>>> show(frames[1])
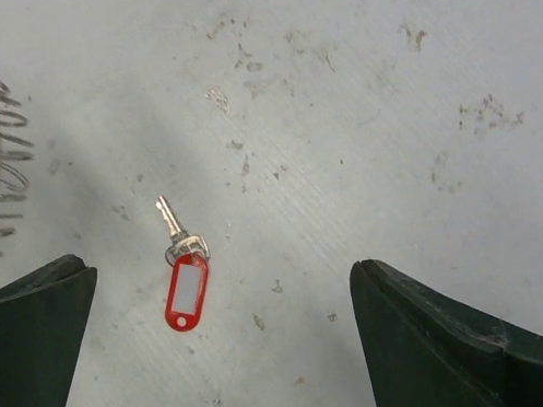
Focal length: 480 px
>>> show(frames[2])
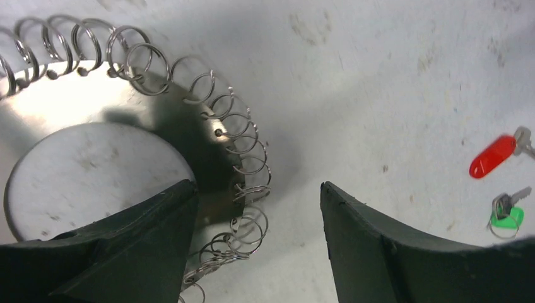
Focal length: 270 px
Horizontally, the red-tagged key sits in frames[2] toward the right.
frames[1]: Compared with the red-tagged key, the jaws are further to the right in the image.
